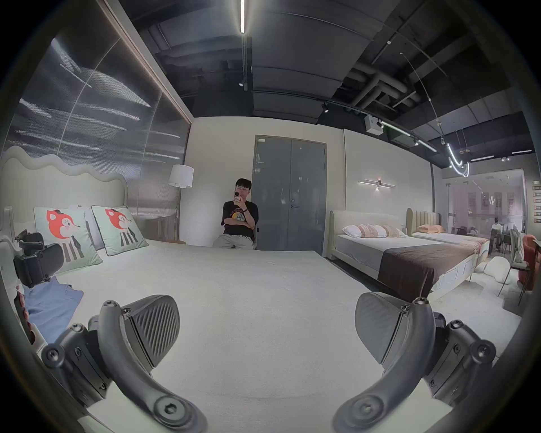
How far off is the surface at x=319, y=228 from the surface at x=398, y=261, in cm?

183.0

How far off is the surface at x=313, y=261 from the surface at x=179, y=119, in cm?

308.7

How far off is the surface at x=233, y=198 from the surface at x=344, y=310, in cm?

263.3

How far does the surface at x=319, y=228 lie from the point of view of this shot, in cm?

300.5

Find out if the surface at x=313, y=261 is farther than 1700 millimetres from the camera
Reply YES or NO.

NO.

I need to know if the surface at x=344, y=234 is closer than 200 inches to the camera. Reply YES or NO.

YES.

